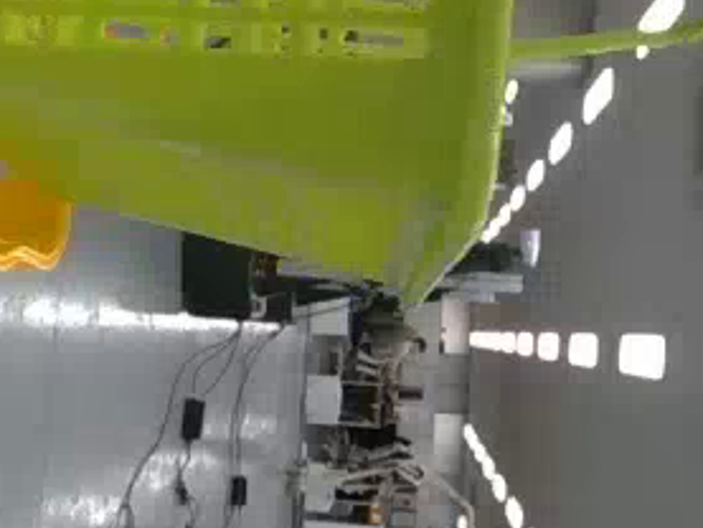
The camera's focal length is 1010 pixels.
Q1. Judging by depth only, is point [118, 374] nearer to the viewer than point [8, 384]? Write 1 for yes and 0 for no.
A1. 0

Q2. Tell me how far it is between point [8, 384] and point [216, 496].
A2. 3.13 m

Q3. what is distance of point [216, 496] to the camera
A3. 5.62 m

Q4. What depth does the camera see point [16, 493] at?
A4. 2.74 m

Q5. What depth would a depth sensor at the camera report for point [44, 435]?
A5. 2.95 m

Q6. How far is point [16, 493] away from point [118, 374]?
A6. 0.96 m

